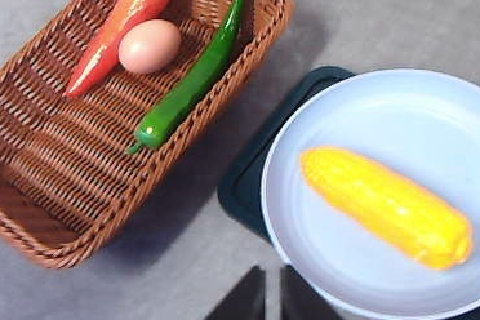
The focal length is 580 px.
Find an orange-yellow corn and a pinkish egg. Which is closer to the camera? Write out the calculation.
Orange-yellow corn: at (385, 204), depth ≈ 38.8 cm
Pinkish egg: at (150, 45), depth ≈ 50.6 cm
Comparison: 38.8 < 50.6
Closer to the camera: orange-yellow corn
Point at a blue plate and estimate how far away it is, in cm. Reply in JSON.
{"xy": [453, 120], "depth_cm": 45.2}
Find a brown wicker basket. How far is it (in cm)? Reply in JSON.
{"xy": [3, 185], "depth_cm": 49.2}
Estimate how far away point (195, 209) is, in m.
0.468
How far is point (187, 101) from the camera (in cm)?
47.7
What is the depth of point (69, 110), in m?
0.535
